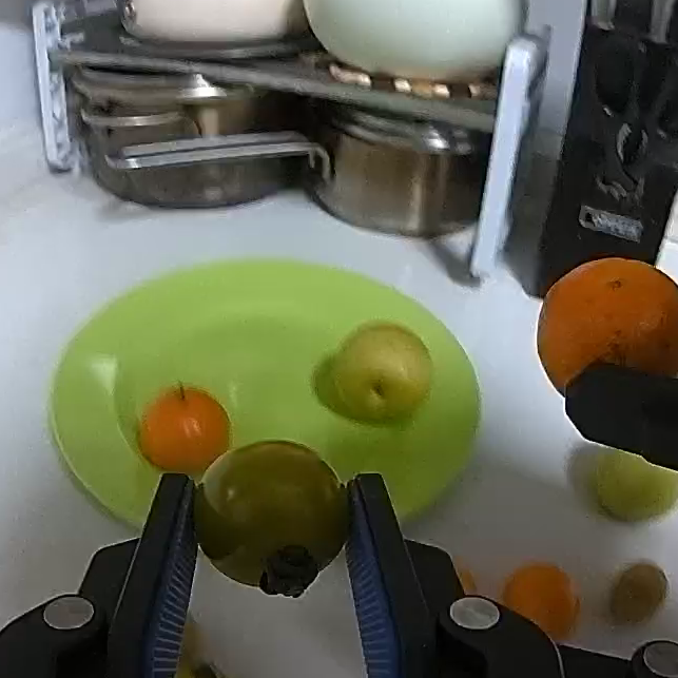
The yellow-green pear vs the green round fruit at pixel (269,505): which one is larger in actual size? Return JSON. -> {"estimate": "yellow-green pear"}
Is the green plate at pixel (247,316) at a larger or smaller distance from the camera than the green round fruit at pixel (269,505)? Say farther or closer. Return JSON. -> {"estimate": "farther"}
For the yellow-green pear at pixel (382,370) to reach the location of the green round fruit at pixel (269,505), what distances along the camera's left/right, up/down and forward/back are needed? Give it in millimetres. Positive means left and up and forward. Return JSON. -> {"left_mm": 53, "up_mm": -9, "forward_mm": -198}
In the image, to move the green apple to the green plate at pixel (247,316), is the direction down or up? Return JSON. -> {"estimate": "up"}
